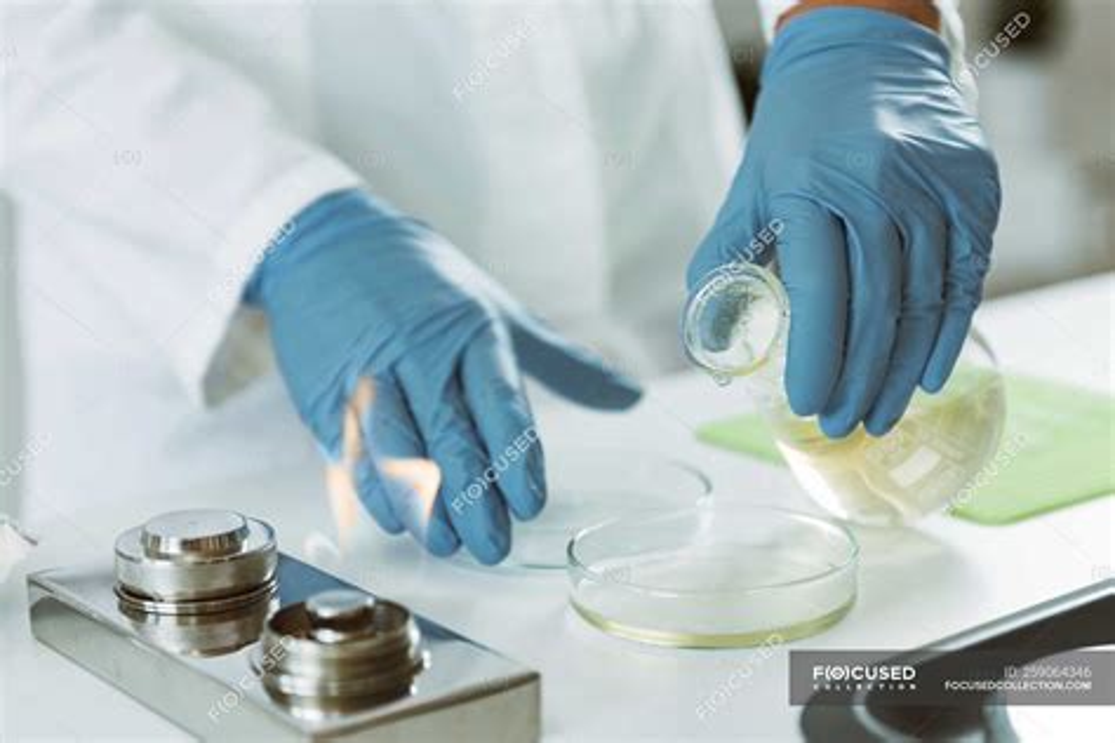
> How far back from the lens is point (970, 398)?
39.2 inches
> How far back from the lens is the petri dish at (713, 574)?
37.8 inches
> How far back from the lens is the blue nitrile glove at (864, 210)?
38.8 inches
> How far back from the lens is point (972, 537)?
40.5 inches
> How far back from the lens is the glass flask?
39.1 inches
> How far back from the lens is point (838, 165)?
39.3 inches
